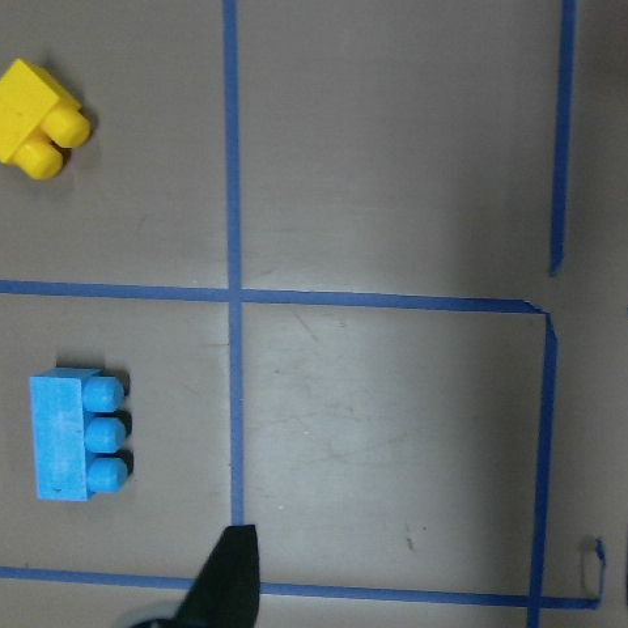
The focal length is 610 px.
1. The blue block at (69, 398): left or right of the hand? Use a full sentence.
To bring the tool in line with the blue block at (69, 398), nudge it left.
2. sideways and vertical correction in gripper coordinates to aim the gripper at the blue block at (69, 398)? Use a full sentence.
In the gripper frame, pointing the fingers straight at the blue block at (69, 398) calls for a shift of 25.6 cm left and 3.4 cm down.
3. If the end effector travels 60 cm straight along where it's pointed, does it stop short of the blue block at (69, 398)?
no
